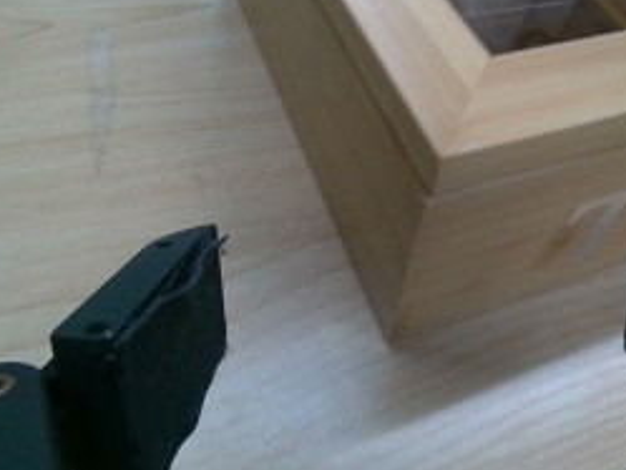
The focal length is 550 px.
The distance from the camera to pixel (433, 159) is 11 cm.
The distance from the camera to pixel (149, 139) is 22 cm.
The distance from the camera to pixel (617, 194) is 14 cm.
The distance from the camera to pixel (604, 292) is 18 cm.
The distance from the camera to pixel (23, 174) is 21 cm.
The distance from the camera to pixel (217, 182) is 21 cm.
